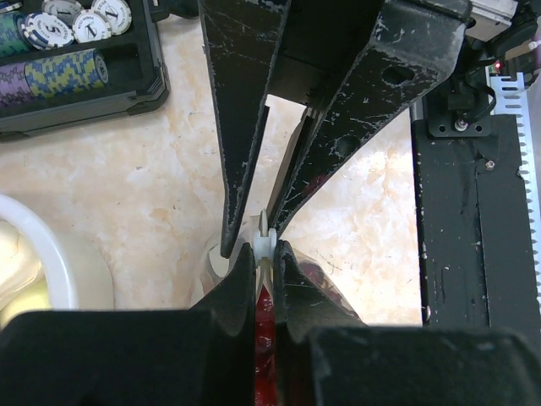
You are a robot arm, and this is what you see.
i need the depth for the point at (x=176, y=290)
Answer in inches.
15.0 in
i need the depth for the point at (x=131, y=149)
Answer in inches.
15.9 in
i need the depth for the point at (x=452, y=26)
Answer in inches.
3.3 in
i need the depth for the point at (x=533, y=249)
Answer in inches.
15.1 in
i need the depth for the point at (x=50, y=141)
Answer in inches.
15.9 in
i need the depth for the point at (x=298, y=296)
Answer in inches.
3.6 in
